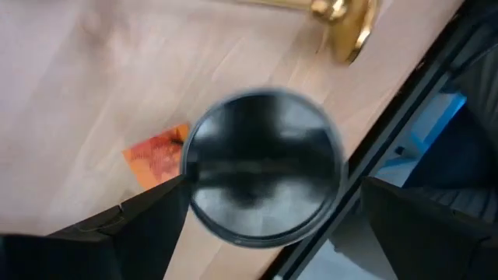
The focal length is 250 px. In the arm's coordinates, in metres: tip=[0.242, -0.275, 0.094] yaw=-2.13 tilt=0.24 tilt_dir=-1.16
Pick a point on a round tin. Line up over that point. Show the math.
Round tin: pixel (263, 179)
Going straight down, the gripper lands at: (269, 178)
Offset right in the image ~ -0.003 m
Offset up in the image ~ -0.001 m
Image right, in the arm's axes = (cos(yaw), sin(yaw)) = (cos(-2.13), sin(-2.13)) = (-0.531, -0.848)
Image up, in the arm's axes = (-sin(yaw), cos(yaw)) = (0.848, -0.531)
Move = offset right * image right + offset up * image up = -0.003 * (-0.531, -0.848) + (-0.001) * (0.848, -0.531) = (0.001, 0.003) m
Target = tip + move = (0.242, -0.275) + (0.001, 0.003) = (0.243, -0.272) m
Distance to move = sqrt(0.001**2 + 0.003**2) = 0.003 m
Lined up before moving (within 0.02 m)? 0.003 < 0.02, so yes
